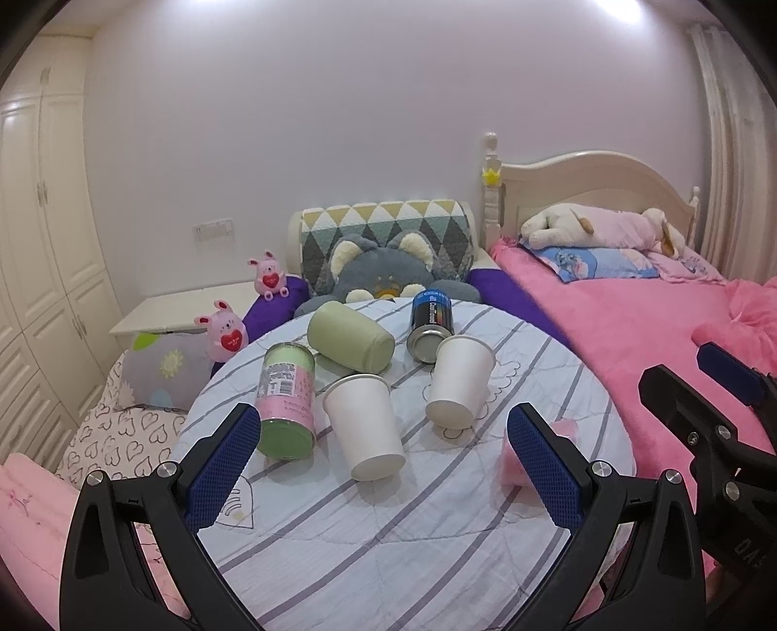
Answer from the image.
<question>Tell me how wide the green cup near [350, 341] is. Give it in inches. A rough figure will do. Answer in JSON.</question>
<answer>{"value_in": 3}</answer>
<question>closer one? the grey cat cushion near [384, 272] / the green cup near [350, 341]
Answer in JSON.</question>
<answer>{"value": "green cup"}</answer>
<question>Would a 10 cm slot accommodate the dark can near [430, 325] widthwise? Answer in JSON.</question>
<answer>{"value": true}</answer>
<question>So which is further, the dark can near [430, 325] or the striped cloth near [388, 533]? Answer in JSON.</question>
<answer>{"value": "dark can"}</answer>
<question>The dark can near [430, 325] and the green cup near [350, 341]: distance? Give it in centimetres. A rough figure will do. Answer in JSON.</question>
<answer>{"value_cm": 10}</answer>
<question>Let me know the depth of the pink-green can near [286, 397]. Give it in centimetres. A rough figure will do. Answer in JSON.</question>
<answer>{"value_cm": 27}</answer>
